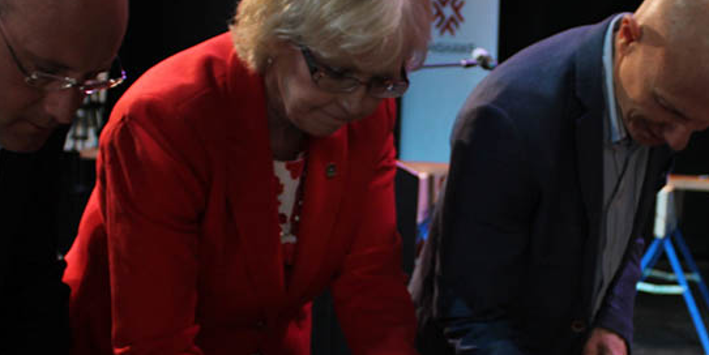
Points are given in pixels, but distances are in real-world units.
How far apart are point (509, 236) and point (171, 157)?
22.6 inches

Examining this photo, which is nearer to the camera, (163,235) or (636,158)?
(163,235)

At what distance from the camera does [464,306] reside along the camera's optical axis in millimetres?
1677

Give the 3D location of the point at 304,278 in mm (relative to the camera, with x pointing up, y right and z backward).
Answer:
(-162, -79, -1644)

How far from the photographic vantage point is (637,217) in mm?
1909

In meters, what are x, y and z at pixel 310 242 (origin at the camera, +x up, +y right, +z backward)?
(-0.10, -0.07, -1.61)

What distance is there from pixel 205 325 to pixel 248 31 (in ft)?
1.53

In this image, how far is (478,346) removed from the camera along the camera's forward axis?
1659 millimetres

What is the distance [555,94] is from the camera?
1.72 meters

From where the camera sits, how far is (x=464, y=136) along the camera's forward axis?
5.56 feet

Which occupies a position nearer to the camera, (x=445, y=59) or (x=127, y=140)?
(x=127, y=140)

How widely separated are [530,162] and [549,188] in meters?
0.06

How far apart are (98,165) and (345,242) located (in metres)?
0.41

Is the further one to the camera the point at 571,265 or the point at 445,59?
the point at 445,59

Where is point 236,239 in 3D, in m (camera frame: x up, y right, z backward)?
(-0.09, -0.17, -1.54)

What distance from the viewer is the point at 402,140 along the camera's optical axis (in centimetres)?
797

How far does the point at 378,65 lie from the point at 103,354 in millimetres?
669

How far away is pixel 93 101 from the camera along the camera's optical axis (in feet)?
23.6

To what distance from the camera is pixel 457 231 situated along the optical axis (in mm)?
1685

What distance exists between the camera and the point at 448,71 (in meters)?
7.57

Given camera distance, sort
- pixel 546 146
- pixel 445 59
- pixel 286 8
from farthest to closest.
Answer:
pixel 445 59, pixel 546 146, pixel 286 8

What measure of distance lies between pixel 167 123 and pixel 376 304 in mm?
471

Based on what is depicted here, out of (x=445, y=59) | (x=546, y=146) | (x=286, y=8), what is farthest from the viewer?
(x=445, y=59)
